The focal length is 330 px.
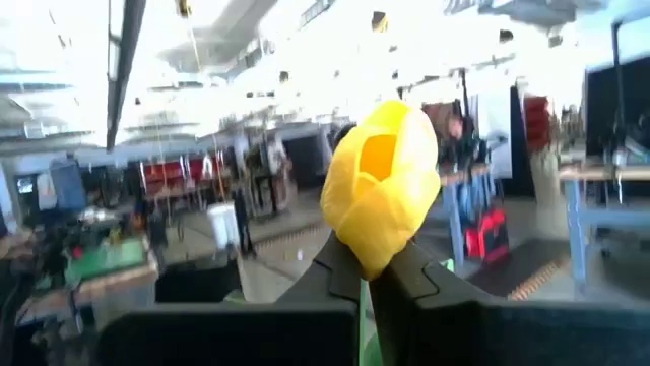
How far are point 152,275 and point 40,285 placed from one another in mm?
466

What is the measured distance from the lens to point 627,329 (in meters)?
0.034

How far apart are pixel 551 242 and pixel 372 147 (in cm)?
399.1

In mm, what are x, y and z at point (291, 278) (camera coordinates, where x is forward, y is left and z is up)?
(3542, 345, -1048)

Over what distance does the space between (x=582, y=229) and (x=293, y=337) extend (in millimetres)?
3192

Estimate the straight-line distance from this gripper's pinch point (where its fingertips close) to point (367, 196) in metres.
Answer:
0.034

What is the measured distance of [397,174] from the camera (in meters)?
0.079

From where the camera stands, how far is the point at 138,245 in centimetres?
212.7

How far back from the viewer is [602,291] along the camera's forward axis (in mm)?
2290

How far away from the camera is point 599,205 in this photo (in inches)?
95.19

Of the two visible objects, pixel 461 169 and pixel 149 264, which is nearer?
pixel 149 264

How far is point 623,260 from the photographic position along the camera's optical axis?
2561 millimetres

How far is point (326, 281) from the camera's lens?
6.5 centimetres

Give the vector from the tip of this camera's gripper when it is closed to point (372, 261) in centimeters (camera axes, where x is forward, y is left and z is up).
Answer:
(-3.1, -0.1, -0.1)

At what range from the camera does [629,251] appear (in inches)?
96.75

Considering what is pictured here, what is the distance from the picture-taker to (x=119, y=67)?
315.6cm

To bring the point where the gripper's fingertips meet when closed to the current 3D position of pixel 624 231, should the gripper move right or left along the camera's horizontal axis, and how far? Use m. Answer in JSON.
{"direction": "right", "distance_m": 2.247}

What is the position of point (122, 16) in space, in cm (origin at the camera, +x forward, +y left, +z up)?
(225.2, 139.7, 113.6)

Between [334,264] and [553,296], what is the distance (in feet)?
9.639

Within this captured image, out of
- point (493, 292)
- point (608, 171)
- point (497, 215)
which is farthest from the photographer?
point (497, 215)

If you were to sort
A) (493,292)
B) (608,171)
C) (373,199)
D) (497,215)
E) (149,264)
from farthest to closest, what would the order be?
(497,215) > (493,292) > (608,171) > (149,264) > (373,199)

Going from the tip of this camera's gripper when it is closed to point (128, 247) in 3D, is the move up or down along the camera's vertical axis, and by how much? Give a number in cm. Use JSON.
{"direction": "down", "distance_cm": 41.2}

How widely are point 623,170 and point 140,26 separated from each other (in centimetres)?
347.7

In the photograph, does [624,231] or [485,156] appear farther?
[485,156]

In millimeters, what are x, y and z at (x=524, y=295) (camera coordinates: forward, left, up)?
(2441, -1506, -858)

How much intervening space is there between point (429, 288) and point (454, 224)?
136.39 inches

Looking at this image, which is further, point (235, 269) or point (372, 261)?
point (235, 269)
